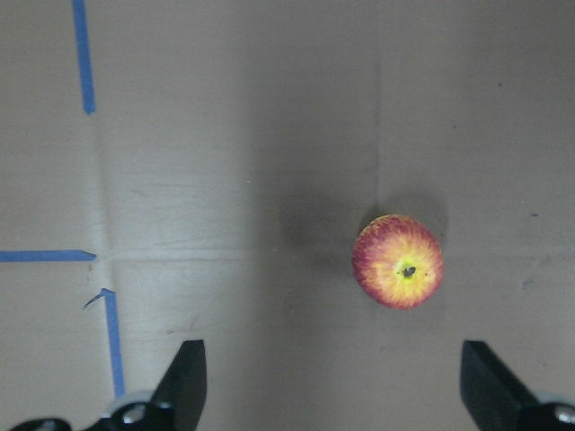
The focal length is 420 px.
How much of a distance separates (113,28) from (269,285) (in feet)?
0.795

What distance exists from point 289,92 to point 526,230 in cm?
23.2

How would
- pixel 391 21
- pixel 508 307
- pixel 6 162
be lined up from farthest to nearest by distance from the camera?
pixel 508 307, pixel 6 162, pixel 391 21

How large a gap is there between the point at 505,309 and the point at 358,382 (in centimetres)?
14.9

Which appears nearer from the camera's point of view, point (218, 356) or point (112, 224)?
point (112, 224)

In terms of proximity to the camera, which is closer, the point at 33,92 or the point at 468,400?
the point at 468,400

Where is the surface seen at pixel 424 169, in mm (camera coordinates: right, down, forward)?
(107, -38, 347)

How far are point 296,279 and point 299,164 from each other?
101mm

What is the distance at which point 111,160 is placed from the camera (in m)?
0.345

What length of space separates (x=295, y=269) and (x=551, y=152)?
23.4cm

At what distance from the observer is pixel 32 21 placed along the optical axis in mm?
322

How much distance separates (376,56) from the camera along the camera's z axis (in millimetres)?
327

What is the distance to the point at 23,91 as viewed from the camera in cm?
33.3

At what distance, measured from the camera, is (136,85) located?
0.332 meters

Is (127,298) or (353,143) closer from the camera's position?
(353,143)

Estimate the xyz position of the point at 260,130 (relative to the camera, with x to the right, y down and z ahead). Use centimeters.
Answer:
(-2.8, -6.8, 34.0)

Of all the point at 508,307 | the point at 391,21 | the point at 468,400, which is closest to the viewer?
the point at 468,400

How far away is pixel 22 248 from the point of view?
0.362 metres

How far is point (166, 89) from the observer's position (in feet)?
1.093

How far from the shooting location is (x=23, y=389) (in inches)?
15.40

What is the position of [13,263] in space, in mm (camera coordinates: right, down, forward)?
(-246, 42, 365)

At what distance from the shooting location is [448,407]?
0.397 meters

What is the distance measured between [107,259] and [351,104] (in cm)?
24.5
